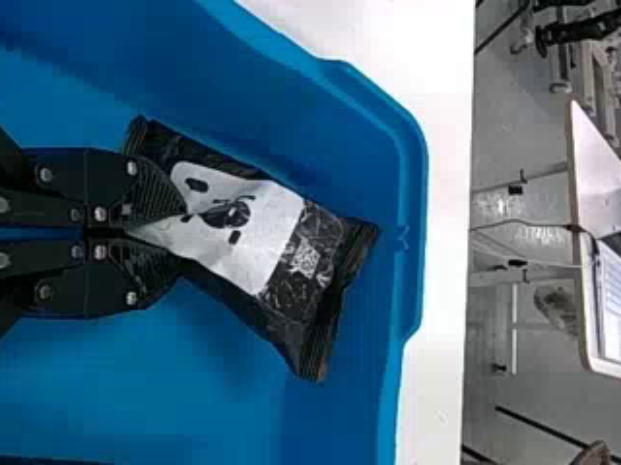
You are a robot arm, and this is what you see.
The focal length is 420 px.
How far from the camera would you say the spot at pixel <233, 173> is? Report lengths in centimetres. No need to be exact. 19
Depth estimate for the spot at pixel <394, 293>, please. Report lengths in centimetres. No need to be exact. 22
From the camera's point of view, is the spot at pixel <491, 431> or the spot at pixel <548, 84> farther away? spot at pixel <548, 84>
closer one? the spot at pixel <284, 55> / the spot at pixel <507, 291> spot at pixel <284, 55>
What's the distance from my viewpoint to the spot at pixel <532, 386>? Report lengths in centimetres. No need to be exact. 210
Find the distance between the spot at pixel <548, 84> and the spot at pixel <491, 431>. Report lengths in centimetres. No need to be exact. 220
